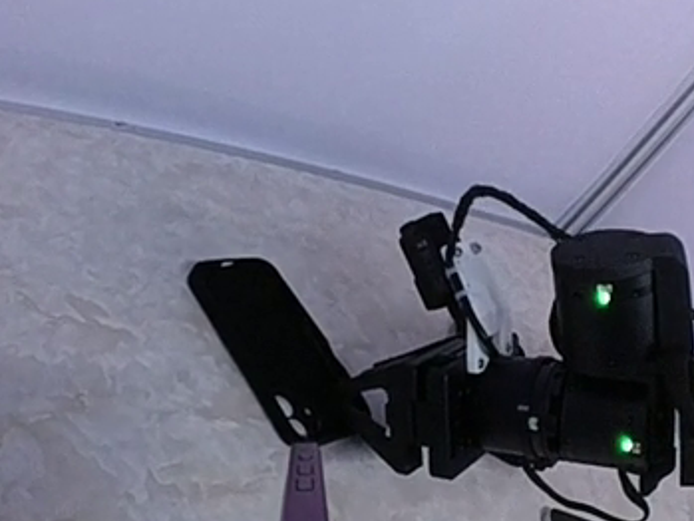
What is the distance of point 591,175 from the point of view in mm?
929

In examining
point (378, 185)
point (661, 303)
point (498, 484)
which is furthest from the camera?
point (378, 185)

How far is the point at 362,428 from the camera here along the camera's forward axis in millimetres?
407

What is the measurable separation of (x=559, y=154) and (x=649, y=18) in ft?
0.69

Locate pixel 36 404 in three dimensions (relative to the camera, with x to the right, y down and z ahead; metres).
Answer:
(-0.163, 0.074, 0.339)

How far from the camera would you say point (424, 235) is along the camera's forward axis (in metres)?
0.41

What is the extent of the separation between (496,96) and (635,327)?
18.99 inches

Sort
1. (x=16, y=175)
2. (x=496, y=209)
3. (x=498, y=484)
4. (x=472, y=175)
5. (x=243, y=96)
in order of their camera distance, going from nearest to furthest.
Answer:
(x=16, y=175)
(x=498, y=484)
(x=243, y=96)
(x=472, y=175)
(x=496, y=209)

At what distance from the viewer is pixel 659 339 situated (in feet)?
1.05

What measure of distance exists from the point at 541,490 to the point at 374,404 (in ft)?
0.67

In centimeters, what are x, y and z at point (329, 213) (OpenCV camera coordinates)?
(-1.6, -4.3, 64.2)

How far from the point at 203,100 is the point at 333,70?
125 mm

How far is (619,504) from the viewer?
57.8 cm

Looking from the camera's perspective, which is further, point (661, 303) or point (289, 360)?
point (289, 360)

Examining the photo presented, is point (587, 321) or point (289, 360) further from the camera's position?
point (289, 360)

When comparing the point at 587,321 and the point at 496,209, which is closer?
the point at 587,321

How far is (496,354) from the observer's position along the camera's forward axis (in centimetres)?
38.9

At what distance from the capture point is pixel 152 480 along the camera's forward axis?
1.142ft

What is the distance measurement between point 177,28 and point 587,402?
43.3cm

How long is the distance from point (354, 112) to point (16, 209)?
369 mm

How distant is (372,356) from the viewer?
1.734 ft

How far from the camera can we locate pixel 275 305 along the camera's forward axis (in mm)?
494

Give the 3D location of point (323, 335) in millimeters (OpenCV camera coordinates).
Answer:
(-17, 52, 492)
